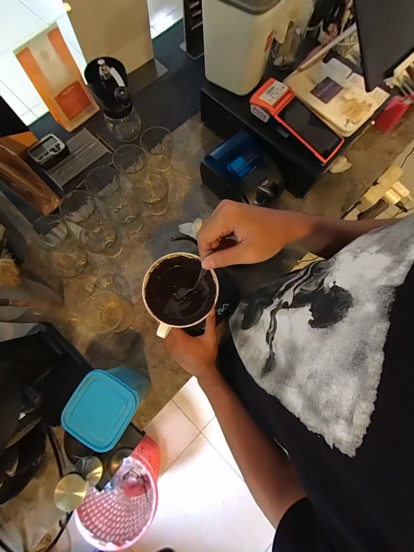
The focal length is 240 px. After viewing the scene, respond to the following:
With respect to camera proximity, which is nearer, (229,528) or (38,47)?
(38,47)

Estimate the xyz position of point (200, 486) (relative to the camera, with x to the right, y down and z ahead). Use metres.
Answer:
(-0.034, 1.118, 1.295)

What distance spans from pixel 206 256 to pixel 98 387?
0.910 ft

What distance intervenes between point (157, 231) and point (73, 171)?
247 mm

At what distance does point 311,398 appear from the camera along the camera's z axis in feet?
0.638

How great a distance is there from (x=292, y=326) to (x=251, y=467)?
24.5 cm

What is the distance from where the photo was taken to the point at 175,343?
495mm

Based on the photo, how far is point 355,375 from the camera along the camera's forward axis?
0.560 ft

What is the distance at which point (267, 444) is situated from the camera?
36.7cm

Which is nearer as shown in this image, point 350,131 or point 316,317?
point 316,317

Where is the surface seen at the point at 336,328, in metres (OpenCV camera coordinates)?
(0.109, 0.044, 0.207)

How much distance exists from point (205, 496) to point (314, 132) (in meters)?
1.708

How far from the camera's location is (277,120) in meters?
0.537

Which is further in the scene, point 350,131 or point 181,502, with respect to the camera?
point 181,502

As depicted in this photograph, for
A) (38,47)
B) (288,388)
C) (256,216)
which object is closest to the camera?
(288,388)

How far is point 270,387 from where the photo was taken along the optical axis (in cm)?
24.7

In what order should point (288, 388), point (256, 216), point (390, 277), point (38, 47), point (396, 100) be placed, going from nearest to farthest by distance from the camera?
point (390, 277)
point (288, 388)
point (256, 216)
point (38, 47)
point (396, 100)

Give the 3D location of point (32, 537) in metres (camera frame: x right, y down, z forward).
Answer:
(-0.333, 0.500, 0.467)

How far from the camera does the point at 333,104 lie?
576mm

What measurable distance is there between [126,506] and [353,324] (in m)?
1.471

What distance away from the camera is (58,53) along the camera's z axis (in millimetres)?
552

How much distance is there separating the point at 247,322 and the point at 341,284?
0.183m

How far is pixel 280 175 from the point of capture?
1.910 ft
